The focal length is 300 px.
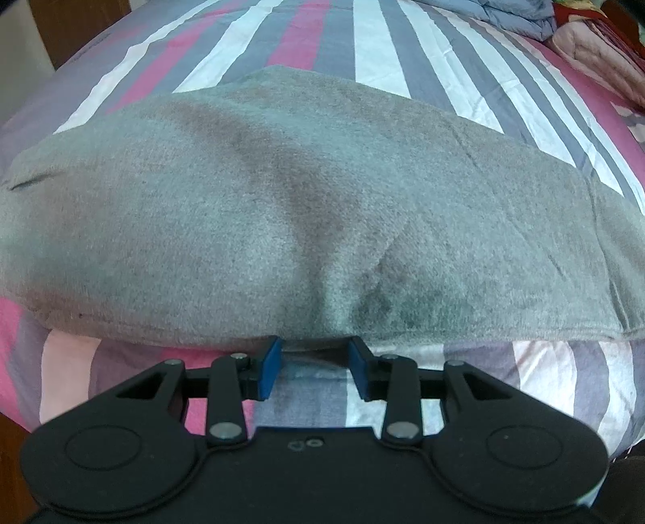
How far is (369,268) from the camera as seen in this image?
0.16 m

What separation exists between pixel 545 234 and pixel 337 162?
17.1cm

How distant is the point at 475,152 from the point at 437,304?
0.14 metres

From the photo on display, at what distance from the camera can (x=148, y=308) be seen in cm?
14.8

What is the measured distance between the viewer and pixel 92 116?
26.5 centimetres

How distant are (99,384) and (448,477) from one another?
18.2 centimetres

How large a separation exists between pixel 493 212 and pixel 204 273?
0.20 metres

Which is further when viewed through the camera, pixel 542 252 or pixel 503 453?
pixel 542 252

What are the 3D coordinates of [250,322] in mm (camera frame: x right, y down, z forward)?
(-36, 27, 150)

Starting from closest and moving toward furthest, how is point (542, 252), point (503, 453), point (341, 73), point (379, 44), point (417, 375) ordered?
point (503, 453) < point (417, 375) < point (542, 252) < point (341, 73) < point (379, 44)

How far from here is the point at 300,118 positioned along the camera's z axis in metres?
0.21

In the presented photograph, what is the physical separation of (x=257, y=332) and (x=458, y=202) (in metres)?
0.15

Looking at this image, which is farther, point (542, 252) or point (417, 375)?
point (542, 252)

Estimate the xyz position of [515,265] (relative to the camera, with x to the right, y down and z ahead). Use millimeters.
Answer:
(133, -4, 171)

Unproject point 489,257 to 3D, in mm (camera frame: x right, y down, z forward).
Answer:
(109, -8, 169)

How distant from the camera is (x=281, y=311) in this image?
0.501 feet

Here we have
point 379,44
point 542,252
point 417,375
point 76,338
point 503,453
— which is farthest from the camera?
point 379,44

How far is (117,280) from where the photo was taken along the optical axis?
6.01 inches

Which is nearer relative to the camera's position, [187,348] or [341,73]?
[187,348]

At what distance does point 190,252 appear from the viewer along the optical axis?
0.16 m

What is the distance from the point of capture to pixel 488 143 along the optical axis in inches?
8.54

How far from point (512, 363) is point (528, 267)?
0.229 feet

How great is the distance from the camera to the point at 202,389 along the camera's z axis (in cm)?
8.8
